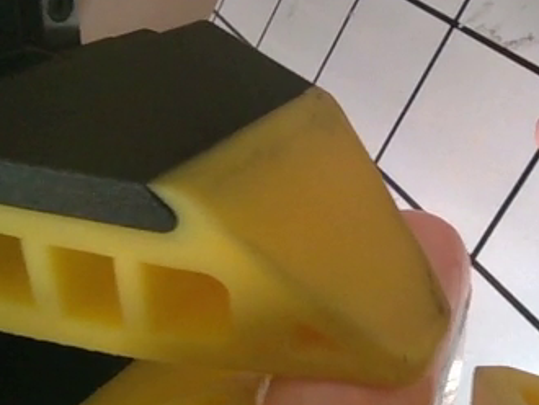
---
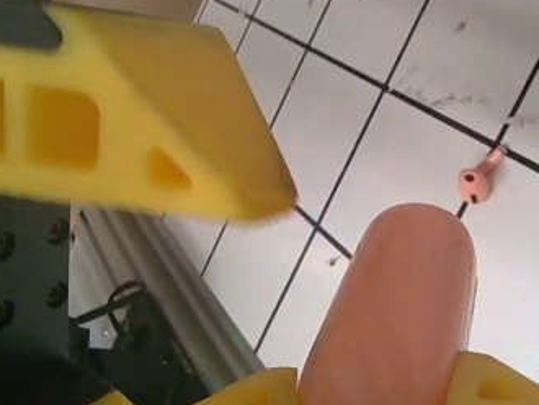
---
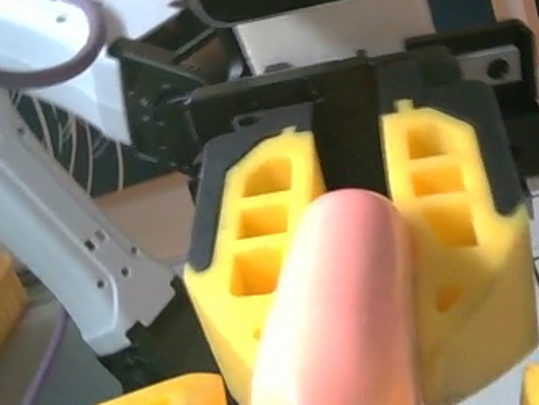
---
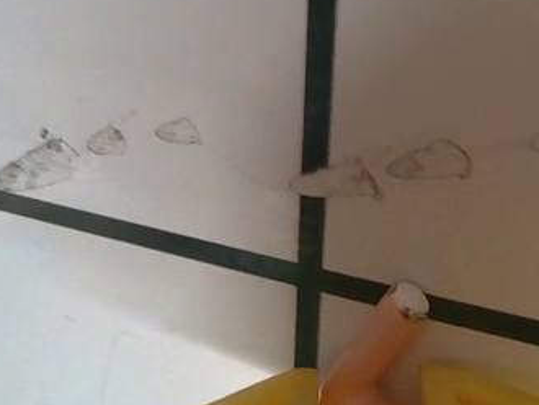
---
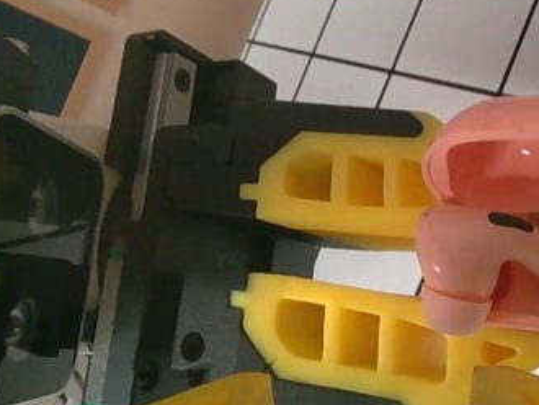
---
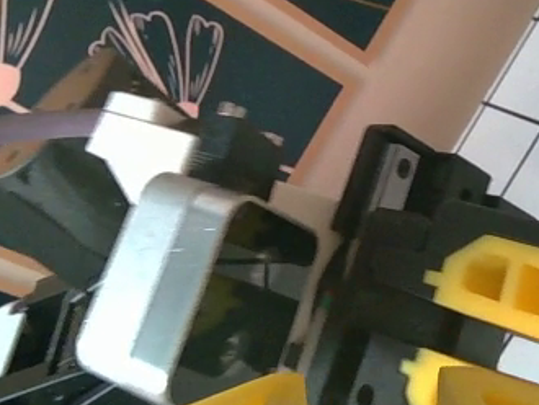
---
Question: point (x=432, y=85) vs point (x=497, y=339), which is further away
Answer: point (x=432, y=85)

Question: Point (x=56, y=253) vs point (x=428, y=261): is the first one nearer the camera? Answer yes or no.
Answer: no

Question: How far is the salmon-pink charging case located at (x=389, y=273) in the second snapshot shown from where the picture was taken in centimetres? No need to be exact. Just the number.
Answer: 10

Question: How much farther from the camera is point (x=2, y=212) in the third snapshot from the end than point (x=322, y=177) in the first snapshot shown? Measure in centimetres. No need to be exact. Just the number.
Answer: 4

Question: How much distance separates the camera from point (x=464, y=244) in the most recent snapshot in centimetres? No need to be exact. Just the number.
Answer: 15

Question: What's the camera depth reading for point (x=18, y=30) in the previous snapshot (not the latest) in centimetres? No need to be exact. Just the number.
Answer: 60

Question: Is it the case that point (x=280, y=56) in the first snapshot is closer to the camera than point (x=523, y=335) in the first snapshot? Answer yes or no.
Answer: no

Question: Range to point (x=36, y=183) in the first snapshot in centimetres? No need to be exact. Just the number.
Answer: 7

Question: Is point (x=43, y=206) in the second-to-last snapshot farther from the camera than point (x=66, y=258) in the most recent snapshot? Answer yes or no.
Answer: no

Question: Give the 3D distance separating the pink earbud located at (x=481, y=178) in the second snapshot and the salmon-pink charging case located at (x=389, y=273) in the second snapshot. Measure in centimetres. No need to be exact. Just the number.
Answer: 23

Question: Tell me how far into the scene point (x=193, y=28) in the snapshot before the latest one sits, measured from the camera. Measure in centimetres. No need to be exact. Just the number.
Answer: 68

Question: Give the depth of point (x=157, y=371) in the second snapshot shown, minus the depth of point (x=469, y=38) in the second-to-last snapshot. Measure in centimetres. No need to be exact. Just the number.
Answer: 8

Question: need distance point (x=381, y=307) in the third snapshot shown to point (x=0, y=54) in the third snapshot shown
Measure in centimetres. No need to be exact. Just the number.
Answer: 29

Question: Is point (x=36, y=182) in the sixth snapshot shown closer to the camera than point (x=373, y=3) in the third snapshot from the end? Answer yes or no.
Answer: no

